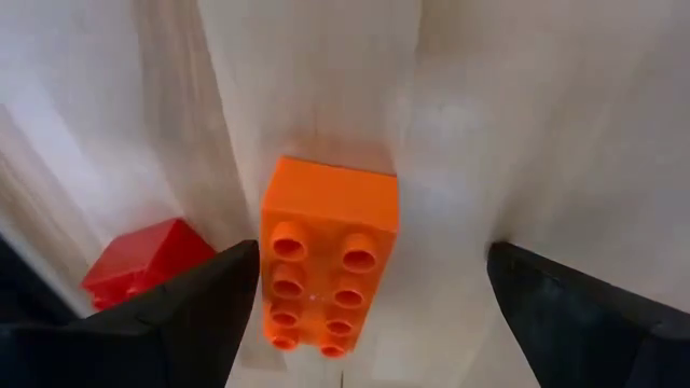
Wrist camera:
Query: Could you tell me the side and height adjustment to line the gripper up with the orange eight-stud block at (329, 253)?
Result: 1.4 centimetres to the left / 1.6 centimetres up
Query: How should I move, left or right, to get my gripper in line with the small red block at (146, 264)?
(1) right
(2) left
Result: 2
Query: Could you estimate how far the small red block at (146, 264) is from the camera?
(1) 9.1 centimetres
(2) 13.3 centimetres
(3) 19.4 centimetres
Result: 1
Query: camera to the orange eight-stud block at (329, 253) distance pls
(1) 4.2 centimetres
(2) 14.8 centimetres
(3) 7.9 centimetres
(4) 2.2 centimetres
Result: 3
